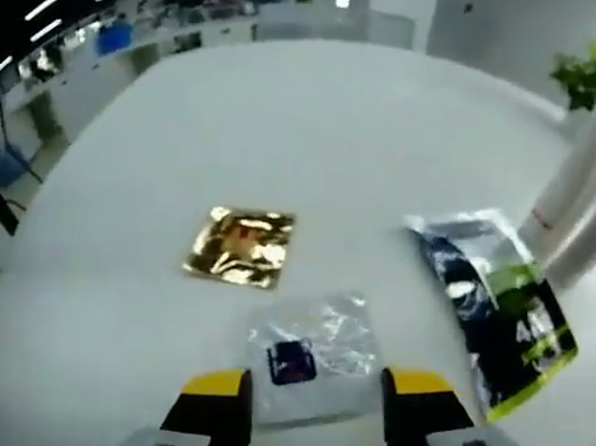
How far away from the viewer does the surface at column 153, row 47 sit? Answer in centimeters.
230.2 centimeters or so.
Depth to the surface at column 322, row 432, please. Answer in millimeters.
Depth: 104 millimeters.
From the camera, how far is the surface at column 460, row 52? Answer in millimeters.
Roughly 1622 millimeters.
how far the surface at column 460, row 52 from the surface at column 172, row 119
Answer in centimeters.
Somewhere around 236.4 centimeters.
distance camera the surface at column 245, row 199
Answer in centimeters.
About 21.5 centimeters from the camera.
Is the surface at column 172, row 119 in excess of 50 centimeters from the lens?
no
